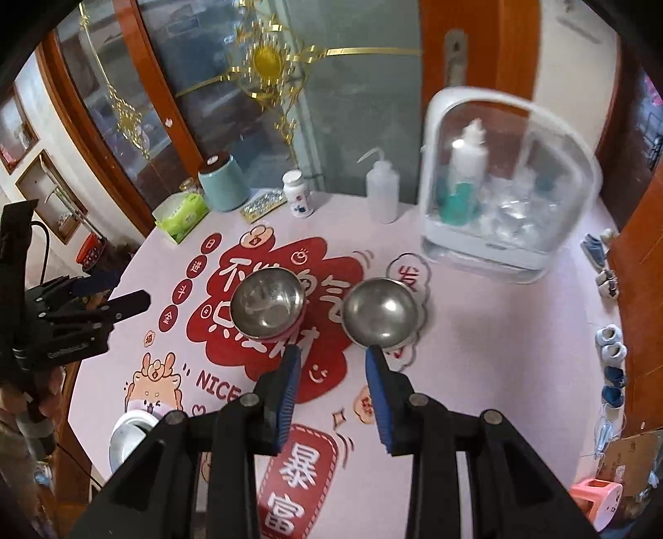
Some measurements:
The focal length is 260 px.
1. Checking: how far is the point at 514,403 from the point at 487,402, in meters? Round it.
0.05
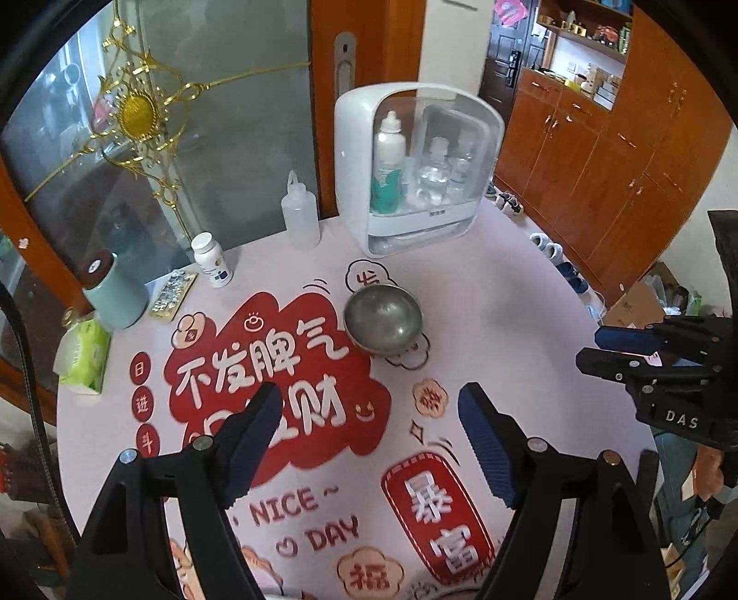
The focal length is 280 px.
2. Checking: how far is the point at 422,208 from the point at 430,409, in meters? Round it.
0.30
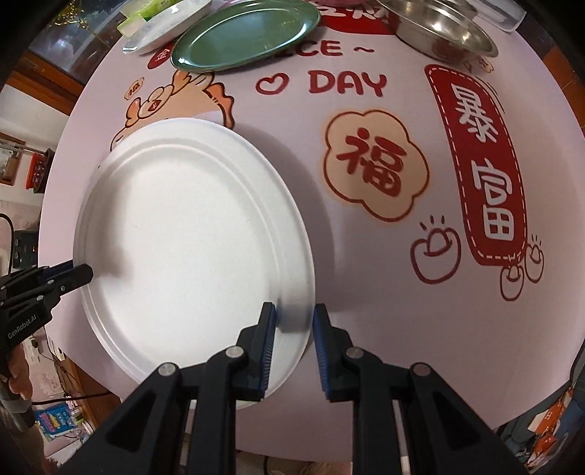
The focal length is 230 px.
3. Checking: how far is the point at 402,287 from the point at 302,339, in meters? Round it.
0.08
